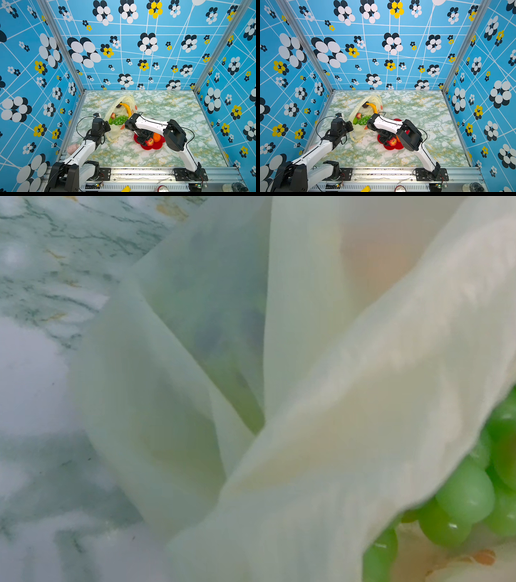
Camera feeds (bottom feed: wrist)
What's the z-distance of the spot at (x=85, y=531) from the camera? Roughly is fine. 17 centimeters.
Which of the spot at (x=14, y=316) or the spot at (x=484, y=554) is the shorter distance from the camera? The spot at (x=14, y=316).
Tell me the distance from the camera to the spot at (x=73, y=515). Roughly is fine. 17 centimeters.
From this vantage point, how far off is the spot at (x=93, y=487)? Roughly is fine. 17 centimeters.
How far does the camera sit from the spot at (x=104, y=571)? Roughly is fine. 17 centimeters.
In this picture, how far from the camera is the spot at (x=15, y=508)? Roughly is fine. 16 centimeters.
How far is it from the spot at (x=85, y=531) over to the spot at (x=14, y=316)? Roughly is fine. 7 centimeters.
